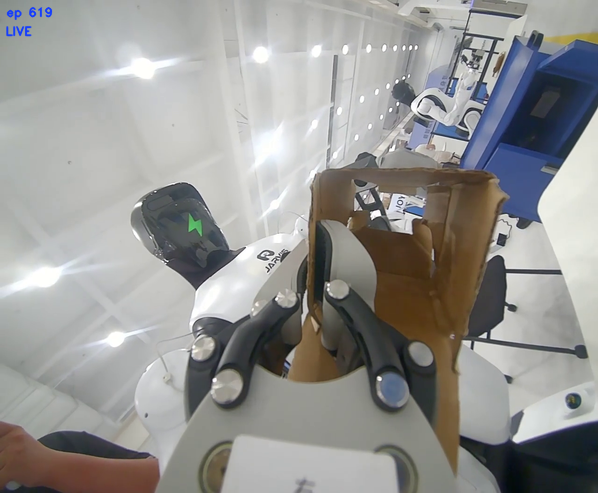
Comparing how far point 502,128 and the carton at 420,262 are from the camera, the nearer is the carton at 420,262.
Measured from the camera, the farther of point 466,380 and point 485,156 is point 485,156.
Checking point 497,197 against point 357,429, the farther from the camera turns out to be point 497,197.
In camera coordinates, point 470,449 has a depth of 14.3 inches.
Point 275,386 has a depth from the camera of 2.5 inches.
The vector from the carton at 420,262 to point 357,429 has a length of 5.6 inches.
